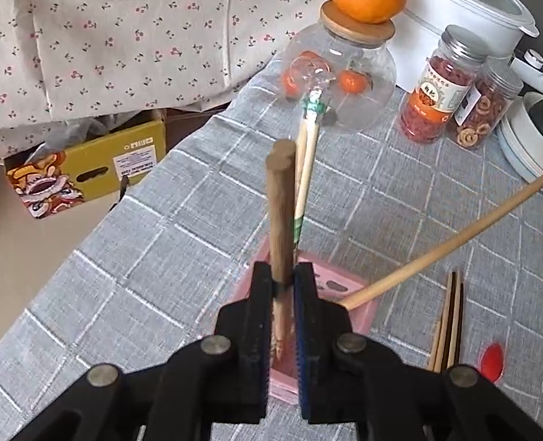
Query: Compute the depth of the spot at (520, 109) in camera coordinates.
A. 26.6 centimeters
B. 60.9 centimeters
C. 17.6 centimeters
D. 40.3 centimeters
Result: D
Query: Okay, the spot at (91, 126) versus the spot at (516, 245): which one's closer to the camera?
A. the spot at (91, 126)
B. the spot at (516, 245)
Result: B
Query: Which is nearer to the camera, would you say: the spot at (84, 97) or the spot at (147, 307)?
A. the spot at (147, 307)
B. the spot at (84, 97)
Result: A
Query: which is deeper the spot at (296, 424) or the spot at (389, 304)
A. the spot at (389, 304)
B. the spot at (296, 424)
Result: A
Query: What's the as-the-crow-flies distance from the spot at (296, 424) to the spot at (389, 304)?
A. 13.3 centimeters
B. 7.2 centimeters
C. 24.5 centimeters
D. 3.9 centimeters
Result: A
